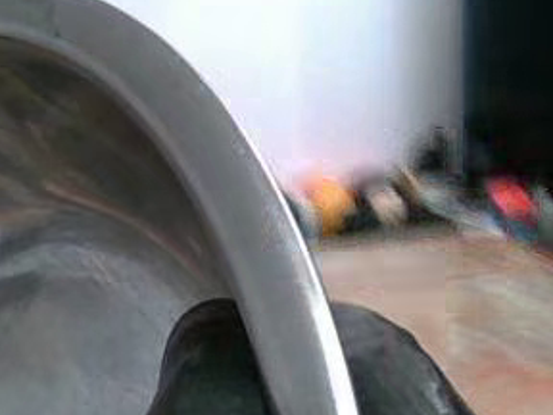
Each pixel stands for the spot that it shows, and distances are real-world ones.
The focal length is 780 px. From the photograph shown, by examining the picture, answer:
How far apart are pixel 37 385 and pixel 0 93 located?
54 mm

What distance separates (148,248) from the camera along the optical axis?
0.123 m

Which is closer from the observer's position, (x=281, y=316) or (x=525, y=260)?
(x=281, y=316)

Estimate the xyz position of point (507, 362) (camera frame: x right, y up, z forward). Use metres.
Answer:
(0.161, -0.109, 0.550)

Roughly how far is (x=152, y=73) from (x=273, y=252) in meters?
0.026

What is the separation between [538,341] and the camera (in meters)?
0.585

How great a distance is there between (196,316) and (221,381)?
0.54 inches

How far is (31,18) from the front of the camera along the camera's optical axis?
0.310 feet

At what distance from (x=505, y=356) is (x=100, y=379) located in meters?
0.480

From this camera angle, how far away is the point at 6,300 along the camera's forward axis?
14.4 centimetres

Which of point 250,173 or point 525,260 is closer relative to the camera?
point 250,173

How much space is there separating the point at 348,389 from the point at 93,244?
0.253 ft

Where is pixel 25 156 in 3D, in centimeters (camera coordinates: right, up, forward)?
(-4.3, 0.9, 12.8)

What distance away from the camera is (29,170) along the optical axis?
13.1cm

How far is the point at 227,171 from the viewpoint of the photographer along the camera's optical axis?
7.5cm

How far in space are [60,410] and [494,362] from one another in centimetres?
46.6

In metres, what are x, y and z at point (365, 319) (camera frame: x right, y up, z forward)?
(0.009, -0.012, 0.079)

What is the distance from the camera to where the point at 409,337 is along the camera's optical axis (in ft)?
0.258

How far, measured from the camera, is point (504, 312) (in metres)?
0.650

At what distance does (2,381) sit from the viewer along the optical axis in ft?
0.467
